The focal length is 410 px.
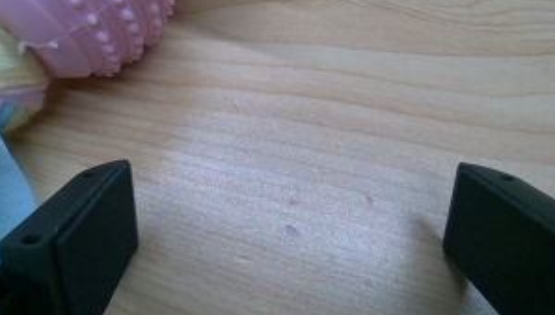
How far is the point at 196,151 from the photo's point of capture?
11.3 centimetres

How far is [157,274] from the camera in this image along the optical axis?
0.096 metres

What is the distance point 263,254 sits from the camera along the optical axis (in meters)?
0.100

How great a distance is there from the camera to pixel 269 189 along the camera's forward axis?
10.9 cm

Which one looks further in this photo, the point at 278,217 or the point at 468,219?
the point at 278,217

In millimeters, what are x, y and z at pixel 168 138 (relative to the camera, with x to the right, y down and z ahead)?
(-31, -5, 115)

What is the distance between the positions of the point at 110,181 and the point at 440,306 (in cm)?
7.9

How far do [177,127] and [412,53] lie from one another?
7.8cm

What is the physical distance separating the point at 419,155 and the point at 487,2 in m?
0.071

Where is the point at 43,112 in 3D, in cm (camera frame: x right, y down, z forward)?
(-7.0, -1.3, 11.7)

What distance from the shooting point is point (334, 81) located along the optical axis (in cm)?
12.7

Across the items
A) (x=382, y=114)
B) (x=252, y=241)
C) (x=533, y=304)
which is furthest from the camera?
(x=382, y=114)

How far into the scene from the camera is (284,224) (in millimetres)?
104

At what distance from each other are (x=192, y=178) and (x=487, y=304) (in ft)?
0.260

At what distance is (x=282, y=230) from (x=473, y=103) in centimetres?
7.1

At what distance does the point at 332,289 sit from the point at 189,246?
0.037m

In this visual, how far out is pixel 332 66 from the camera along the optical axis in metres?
0.130

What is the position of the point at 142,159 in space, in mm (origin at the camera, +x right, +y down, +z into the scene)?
(-38, 1, 111)

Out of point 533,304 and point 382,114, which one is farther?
point 382,114

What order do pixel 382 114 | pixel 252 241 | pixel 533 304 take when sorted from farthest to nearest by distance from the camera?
1. pixel 382 114
2. pixel 252 241
3. pixel 533 304

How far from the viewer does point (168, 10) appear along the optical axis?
0.113 m

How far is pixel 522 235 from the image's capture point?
70 millimetres

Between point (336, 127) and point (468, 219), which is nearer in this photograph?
point (468, 219)
